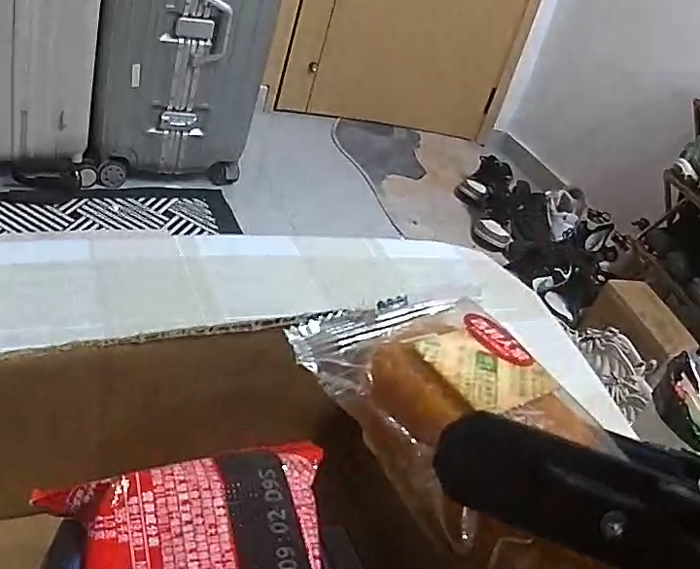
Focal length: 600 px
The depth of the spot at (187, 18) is 1.08 m.
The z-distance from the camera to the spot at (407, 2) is 1.81 m.
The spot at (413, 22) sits 1.87 m from the camera.
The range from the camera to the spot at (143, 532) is 0.10 m.
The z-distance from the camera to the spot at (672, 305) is 1.43 m.
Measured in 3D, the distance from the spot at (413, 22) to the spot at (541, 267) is 0.95 m.
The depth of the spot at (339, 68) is 1.87 m.
